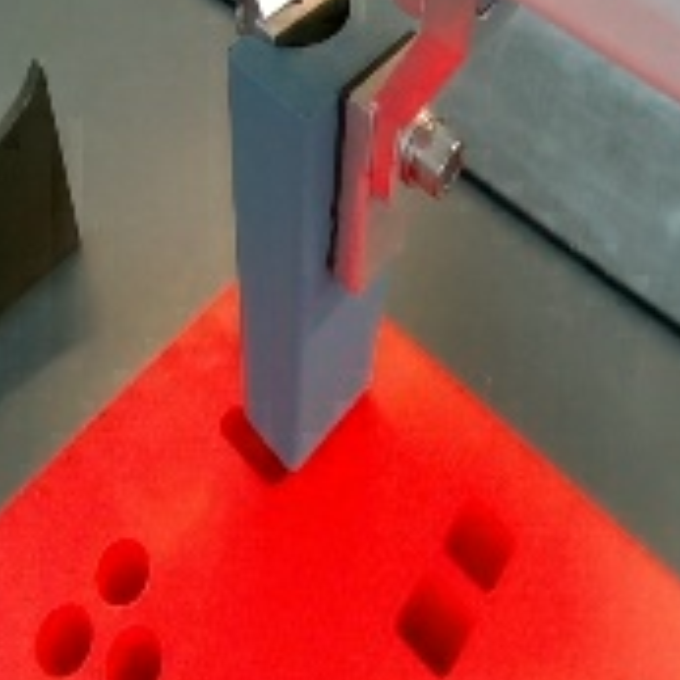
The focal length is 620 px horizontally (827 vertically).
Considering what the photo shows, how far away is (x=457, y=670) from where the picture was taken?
0.169 metres

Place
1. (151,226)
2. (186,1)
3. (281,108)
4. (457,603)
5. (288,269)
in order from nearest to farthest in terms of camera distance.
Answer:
(281,108) < (288,269) < (457,603) < (151,226) < (186,1)

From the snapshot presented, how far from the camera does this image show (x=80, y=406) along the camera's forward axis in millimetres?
249

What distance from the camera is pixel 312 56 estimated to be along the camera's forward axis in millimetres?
127

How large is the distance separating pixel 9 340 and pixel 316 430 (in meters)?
0.156

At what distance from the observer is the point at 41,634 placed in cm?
15.9

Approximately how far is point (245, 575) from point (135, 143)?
223mm

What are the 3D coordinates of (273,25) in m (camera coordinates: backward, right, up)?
(-0.125, -0.014, 0.048)

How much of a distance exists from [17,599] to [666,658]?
18.1 cm

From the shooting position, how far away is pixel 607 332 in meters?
0.303

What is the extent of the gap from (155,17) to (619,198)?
290mm

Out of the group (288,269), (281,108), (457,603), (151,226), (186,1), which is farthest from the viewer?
(186,1)

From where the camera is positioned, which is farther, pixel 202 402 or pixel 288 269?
pixel 202 402

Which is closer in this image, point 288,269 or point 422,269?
point 288,269

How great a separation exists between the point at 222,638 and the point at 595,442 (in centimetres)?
17.9

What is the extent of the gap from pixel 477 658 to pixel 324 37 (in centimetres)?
12.8

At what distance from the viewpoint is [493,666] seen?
17.1 cm

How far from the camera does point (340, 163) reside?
0.131m

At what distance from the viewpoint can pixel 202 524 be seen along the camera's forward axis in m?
0.180

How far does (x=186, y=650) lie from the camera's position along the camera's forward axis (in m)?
0.162

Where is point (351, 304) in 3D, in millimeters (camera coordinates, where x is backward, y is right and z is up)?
(-171, 3, 7)

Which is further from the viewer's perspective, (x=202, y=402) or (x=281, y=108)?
(x=202, y=402)

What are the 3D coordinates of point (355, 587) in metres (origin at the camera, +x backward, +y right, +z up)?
(-0.176, 0.004, -0.053)
